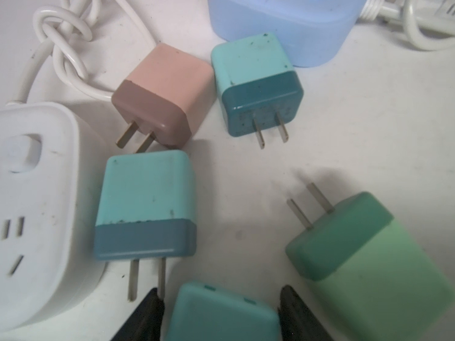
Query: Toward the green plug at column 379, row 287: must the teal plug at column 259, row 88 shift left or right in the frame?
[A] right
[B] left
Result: A
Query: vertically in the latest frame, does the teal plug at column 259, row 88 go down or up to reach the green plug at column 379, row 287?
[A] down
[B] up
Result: A
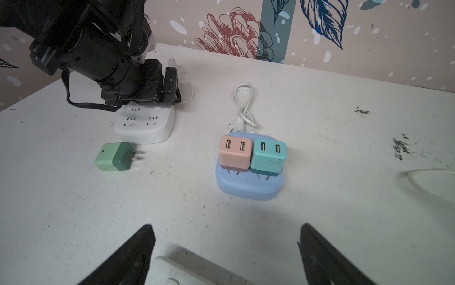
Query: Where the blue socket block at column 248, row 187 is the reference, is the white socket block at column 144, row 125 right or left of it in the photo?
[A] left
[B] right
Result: A
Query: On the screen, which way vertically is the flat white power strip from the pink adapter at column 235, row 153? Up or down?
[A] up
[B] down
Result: B
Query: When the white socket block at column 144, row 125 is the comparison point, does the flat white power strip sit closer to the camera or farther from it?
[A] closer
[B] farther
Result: A
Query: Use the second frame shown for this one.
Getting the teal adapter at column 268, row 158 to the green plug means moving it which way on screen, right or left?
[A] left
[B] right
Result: A
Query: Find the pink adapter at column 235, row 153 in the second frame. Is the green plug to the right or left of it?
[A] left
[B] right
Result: A
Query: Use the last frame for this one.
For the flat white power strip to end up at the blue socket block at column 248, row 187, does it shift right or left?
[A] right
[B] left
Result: A
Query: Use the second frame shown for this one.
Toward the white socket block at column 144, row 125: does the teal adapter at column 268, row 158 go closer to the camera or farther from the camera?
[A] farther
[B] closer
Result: A
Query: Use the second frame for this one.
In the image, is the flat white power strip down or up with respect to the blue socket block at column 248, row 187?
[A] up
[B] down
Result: B
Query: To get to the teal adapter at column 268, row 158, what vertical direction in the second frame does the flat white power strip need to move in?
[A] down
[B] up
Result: B
